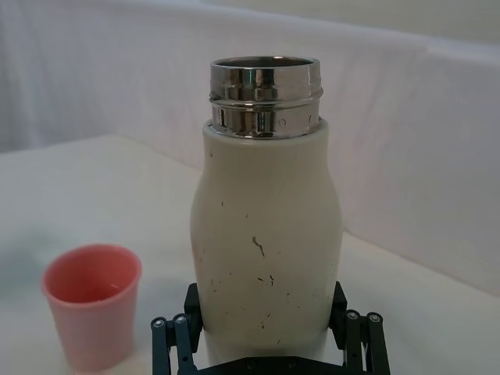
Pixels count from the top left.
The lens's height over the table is 25.6 cm.
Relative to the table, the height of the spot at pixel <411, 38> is 29.3 cm.
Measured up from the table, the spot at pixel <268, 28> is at 27.9 cm.
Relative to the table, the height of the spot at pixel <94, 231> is 0.0 cm.
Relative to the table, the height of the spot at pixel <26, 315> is 0.0 cm.
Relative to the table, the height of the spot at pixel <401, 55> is 27.1 cm.
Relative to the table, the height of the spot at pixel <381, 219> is 4.7 cm.
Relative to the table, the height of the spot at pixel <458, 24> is 31.8 cm.
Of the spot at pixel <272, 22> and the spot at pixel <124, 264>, the spot at pixel <124, 264> is lower.
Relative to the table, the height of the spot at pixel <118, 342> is 3.0 cm.
